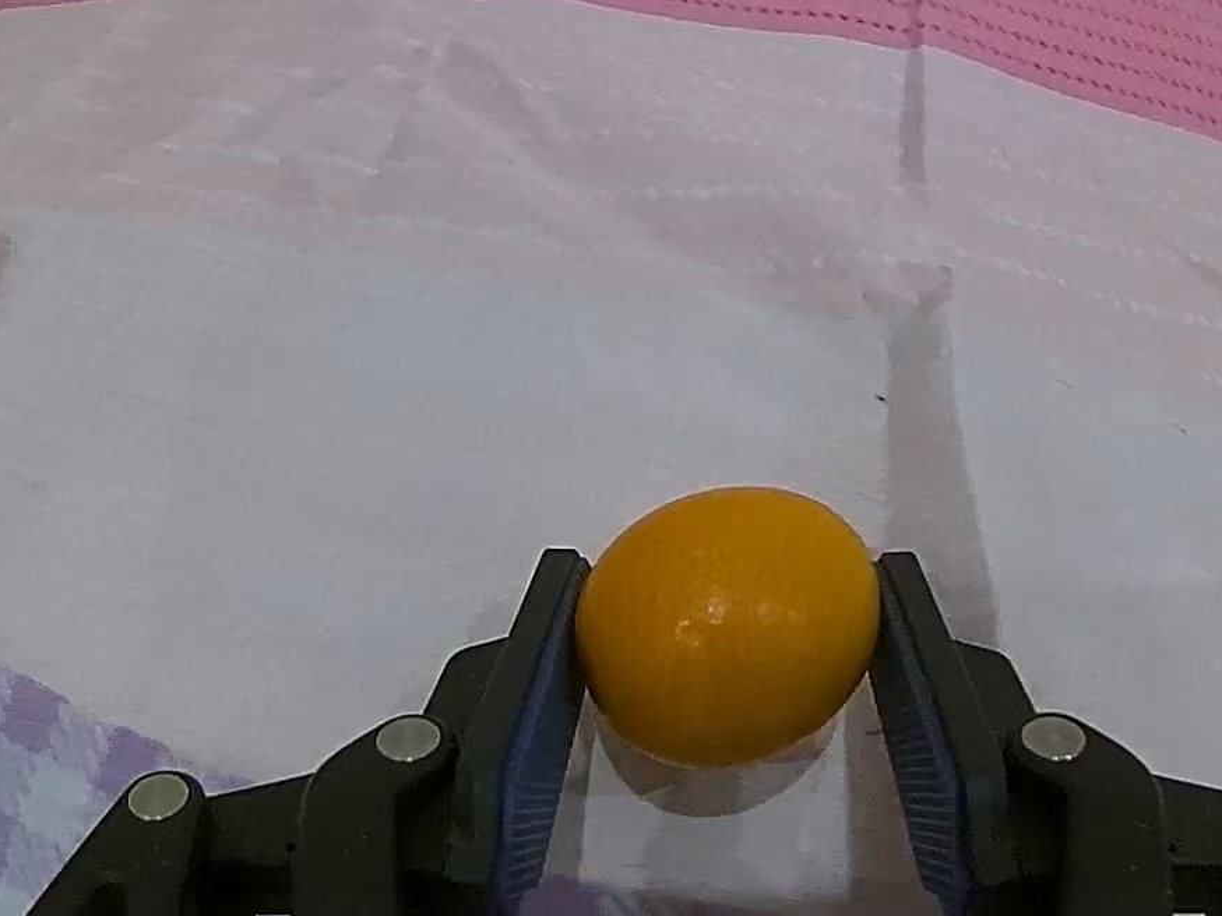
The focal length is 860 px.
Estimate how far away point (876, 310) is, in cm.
18.1
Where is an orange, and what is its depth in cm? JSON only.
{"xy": [728, 620], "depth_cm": 9.4}
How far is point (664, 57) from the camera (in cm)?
24.5
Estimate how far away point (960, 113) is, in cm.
23.9
